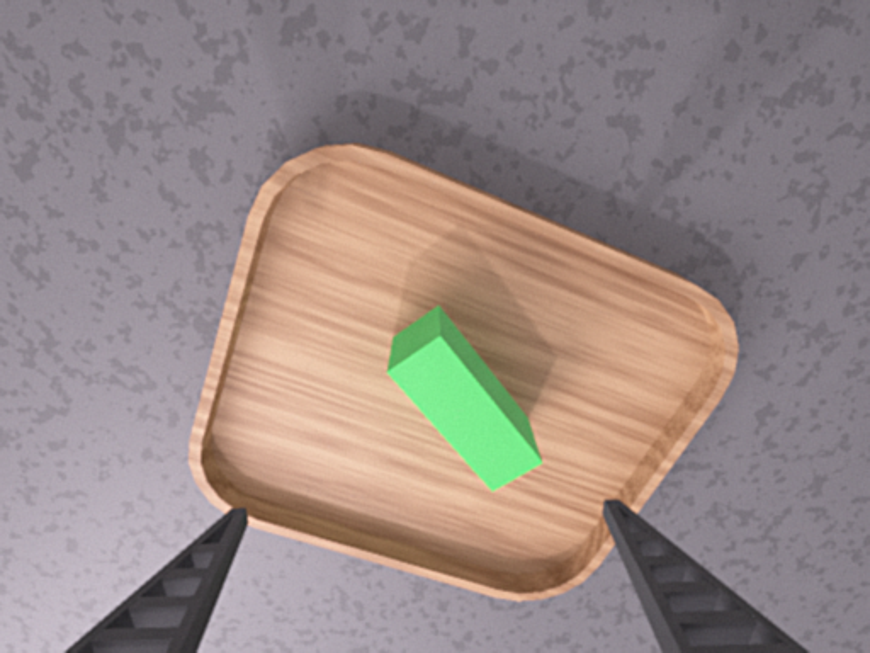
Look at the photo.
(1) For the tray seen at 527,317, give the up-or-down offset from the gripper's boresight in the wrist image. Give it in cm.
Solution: up 3.2 cm
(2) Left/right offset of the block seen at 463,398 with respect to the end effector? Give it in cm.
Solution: right 1.3 cm
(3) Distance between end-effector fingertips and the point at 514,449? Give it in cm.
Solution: roughly 5.0 cm
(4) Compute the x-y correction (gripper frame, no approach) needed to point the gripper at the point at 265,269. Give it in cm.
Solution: left 5.8 cm; up 5.1 cm
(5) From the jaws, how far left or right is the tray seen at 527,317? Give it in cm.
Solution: right 3.9 cm
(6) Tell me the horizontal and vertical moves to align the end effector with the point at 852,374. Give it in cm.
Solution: right 17.5 cm; up 0.4 cm
